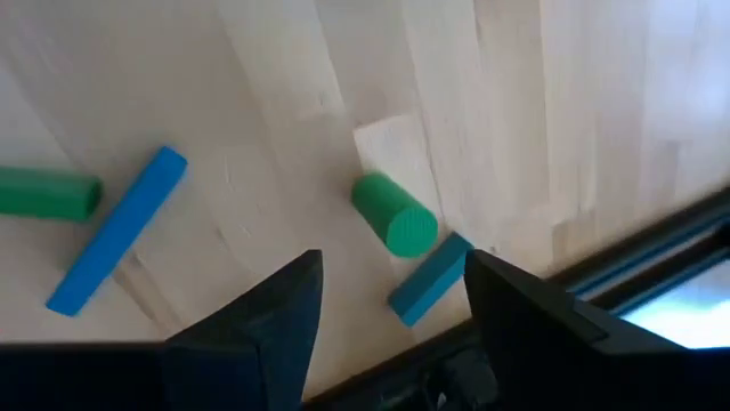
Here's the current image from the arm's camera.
Input: Is it the short blue block or the green cylinder that's closer to the gripper fingers? Return JSON.
Output: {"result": "green cylinder"}
Input: Is the green bar at (47, 191) found on the right side of the jaws from the camera's view? Return JSON.
Output: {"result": false}
Input: What's the depth of the blue bar at (114, 247) in this frame in mm? Return JSON.
Output: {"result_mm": 174}
